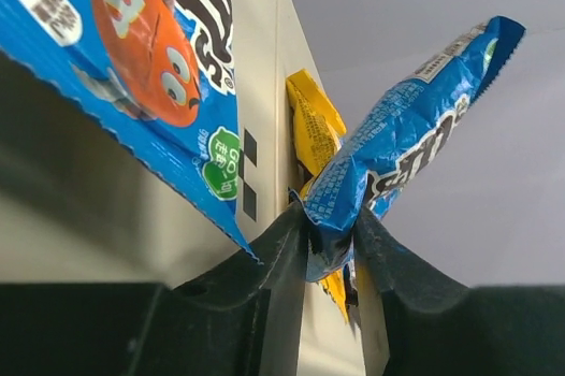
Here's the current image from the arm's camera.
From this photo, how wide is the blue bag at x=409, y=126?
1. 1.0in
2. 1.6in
1. 1.0in
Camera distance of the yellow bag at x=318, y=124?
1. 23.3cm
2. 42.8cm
1. 23.3cm
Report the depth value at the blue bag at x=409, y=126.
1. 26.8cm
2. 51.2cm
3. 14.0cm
3. 14.0cm
